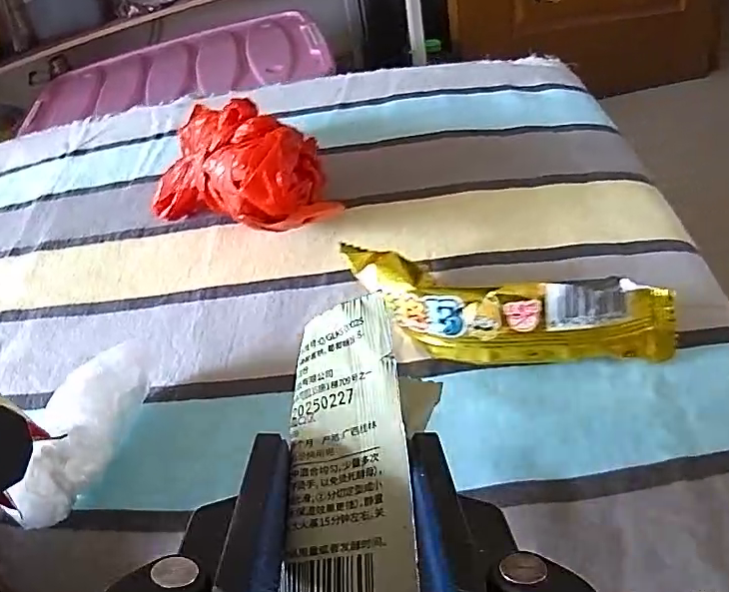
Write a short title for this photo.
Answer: Litter on striped cloth
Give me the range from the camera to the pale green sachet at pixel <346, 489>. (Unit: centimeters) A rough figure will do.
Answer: 10 cm
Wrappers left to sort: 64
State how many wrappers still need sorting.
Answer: 64 wrappers
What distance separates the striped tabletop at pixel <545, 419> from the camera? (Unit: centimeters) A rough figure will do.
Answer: 18 cm
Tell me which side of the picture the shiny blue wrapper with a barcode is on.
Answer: the right, but it's yellow, not blue
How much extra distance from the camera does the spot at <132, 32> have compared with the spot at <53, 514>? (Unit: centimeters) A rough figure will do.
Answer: 94 cm
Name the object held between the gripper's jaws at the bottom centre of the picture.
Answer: a pale printed sachet
